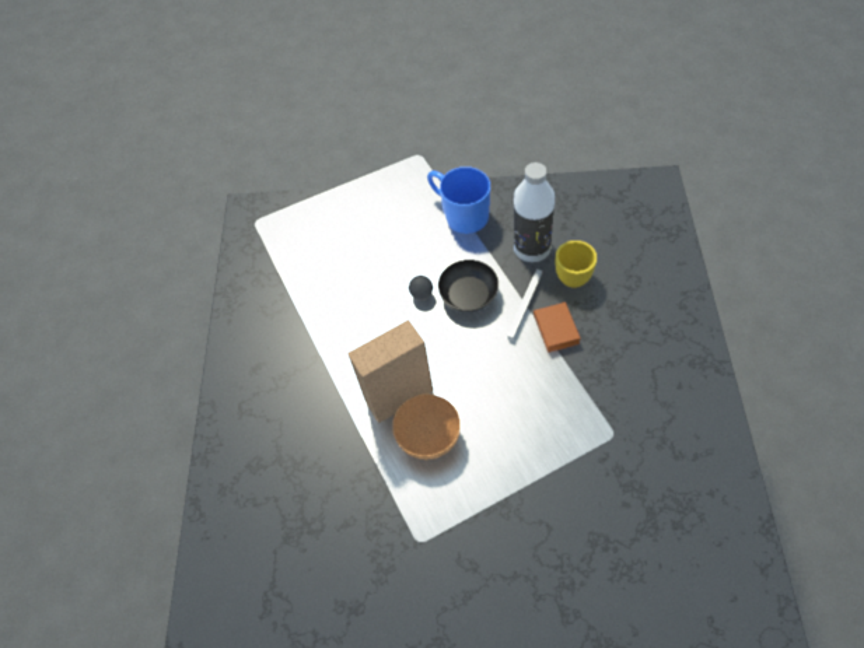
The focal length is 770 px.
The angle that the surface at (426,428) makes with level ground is 0 deg.
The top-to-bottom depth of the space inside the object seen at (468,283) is 2.5 centimeters.
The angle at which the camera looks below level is 58 deg.
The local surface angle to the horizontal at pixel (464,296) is 0 deg.
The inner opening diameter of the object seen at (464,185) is 7.6 centimeters.
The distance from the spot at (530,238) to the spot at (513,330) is 14.5 centimeters.
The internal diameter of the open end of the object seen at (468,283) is 9.1 centimeters.
